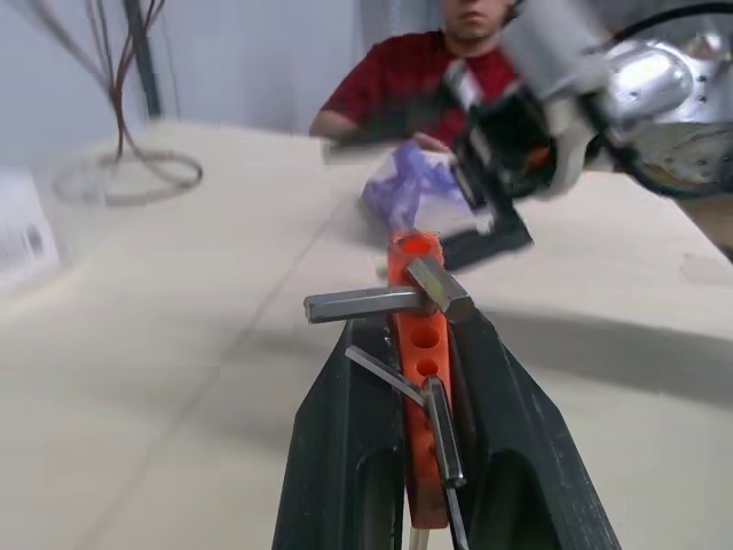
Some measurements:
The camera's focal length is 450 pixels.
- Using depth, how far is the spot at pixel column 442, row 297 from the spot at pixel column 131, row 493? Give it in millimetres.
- 200 millimetres.
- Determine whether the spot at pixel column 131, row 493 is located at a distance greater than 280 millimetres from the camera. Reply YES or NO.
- NO.
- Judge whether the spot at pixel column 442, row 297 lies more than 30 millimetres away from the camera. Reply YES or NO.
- YES.
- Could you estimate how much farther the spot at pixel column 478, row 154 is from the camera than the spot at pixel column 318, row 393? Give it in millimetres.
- 162 millimetres.
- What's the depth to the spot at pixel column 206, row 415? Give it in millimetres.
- 239 millimetres.
